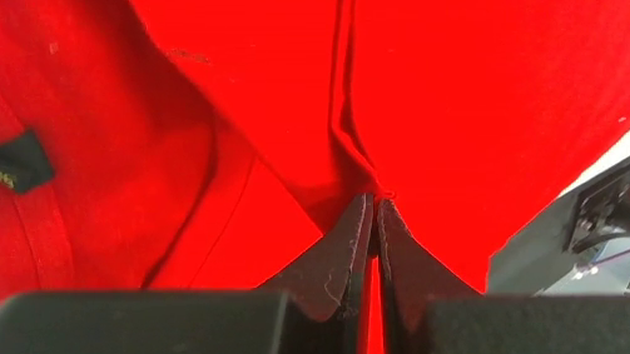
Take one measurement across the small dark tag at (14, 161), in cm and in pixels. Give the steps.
Actual size: about 1.5 cm
Opposite edges: (5, 143), (29, 190)
Size in the image = sqrt((29 - 5)^2 + (190 - 143)^2) = 53 px
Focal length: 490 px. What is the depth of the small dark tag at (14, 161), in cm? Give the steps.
Distance = focal length * actual size / size in the image = 490 * 1.5 / 53 = 13.9 cm
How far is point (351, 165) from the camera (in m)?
0.202
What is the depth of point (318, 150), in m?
0.194
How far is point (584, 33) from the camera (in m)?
0.339
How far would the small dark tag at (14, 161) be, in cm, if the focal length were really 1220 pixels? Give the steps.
Distance = focal length * actual size / size in the image = 1220 * 1.5 / 53 = 34.5 cm
